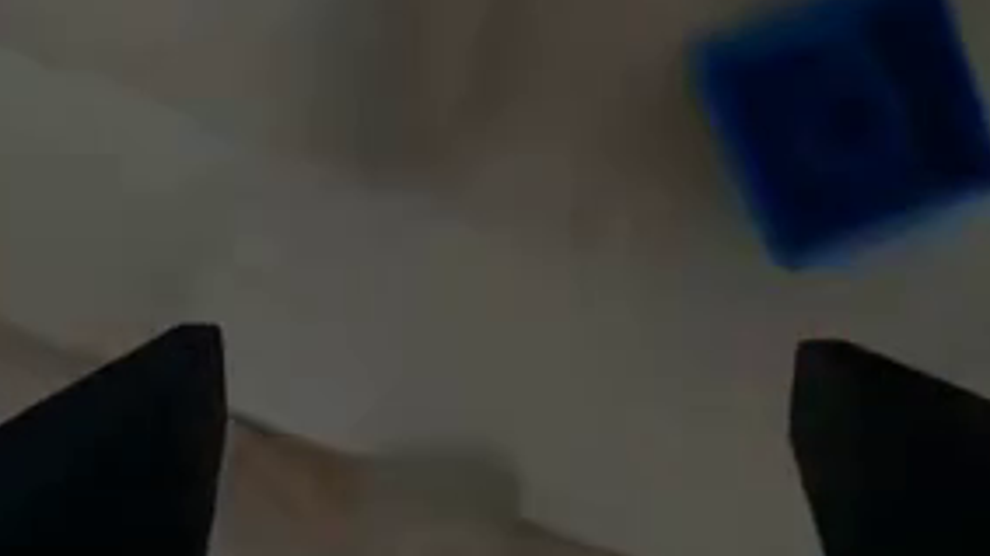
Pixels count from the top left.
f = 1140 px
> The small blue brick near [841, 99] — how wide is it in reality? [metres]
approx. 0.032 m
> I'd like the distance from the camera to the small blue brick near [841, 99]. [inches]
approx. 5.8 in
